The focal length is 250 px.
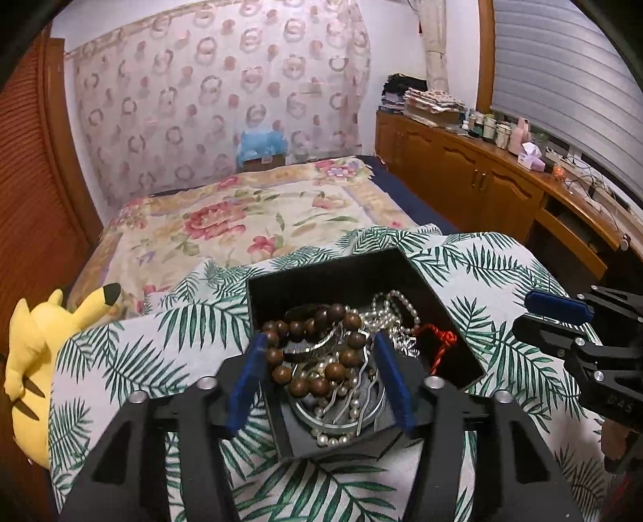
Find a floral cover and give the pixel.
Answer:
[241,217]

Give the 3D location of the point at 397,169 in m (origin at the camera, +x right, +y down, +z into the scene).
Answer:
(0.617, -0.840, 1.814)

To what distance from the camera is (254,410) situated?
161mm

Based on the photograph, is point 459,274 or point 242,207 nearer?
point 459,274

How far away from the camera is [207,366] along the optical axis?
0.185 m

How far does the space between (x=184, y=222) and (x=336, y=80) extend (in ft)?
5.077

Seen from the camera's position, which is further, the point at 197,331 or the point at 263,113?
the point at 263,113

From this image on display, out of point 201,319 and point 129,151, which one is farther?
point 129,151

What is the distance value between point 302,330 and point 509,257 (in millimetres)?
306

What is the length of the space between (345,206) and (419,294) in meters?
0.804

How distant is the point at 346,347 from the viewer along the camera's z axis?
0.538ft

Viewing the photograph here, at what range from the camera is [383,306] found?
0.225 metres

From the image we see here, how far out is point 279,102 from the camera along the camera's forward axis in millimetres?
1523

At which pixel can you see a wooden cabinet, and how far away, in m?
(482,185), 1.079 m

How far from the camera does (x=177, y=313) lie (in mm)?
222

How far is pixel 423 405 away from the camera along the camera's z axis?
0.216 ft

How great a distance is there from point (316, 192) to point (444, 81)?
152.1cm

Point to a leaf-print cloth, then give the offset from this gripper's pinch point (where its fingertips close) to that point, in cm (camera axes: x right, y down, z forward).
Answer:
[494,273], offset (22.1, -3.4, 12.8)

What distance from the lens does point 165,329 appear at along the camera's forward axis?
0.685 ft

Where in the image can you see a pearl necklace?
(397, 301)

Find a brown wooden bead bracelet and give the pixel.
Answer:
[318, 317]

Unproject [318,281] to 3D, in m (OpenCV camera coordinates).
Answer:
(-0.003, 0.006, 0.197)

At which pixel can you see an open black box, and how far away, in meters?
[321, 273], 0.194 meters
